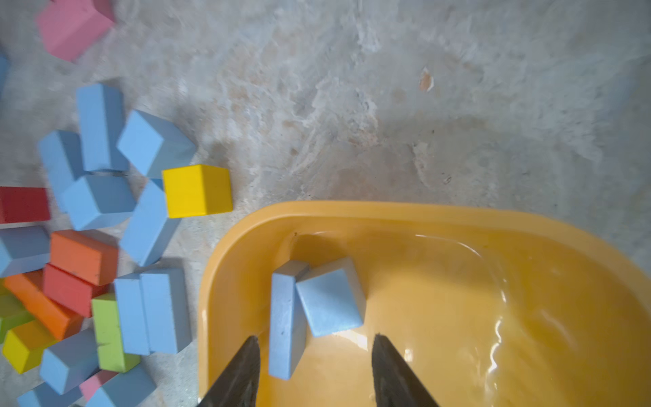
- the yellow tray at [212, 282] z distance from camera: 4.1 in
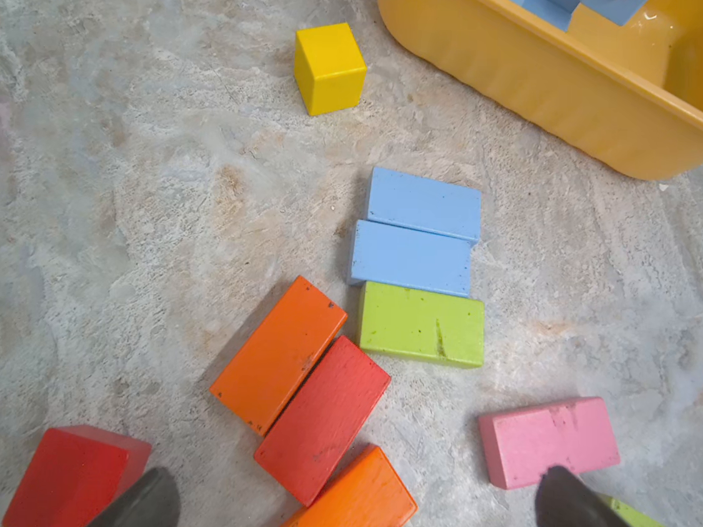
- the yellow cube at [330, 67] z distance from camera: 7.9 in
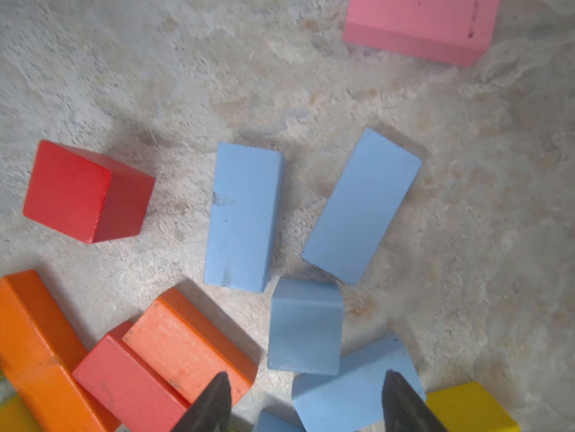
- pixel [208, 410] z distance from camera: 2.8 in
